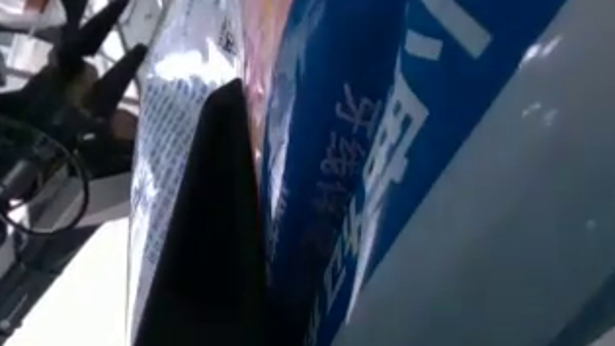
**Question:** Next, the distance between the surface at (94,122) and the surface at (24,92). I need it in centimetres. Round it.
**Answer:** approx. 6 cm

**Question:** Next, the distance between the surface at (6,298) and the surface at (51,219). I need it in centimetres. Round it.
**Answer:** approx. 10 cm

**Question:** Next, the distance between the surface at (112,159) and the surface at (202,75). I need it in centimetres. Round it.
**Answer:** approx. 46 cm

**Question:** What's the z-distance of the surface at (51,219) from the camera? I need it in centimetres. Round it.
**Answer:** approx. 54 cm

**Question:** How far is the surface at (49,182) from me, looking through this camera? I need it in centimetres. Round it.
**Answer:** approx. 53 cm

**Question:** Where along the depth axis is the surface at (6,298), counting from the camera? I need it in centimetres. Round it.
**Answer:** approx. 57 cm

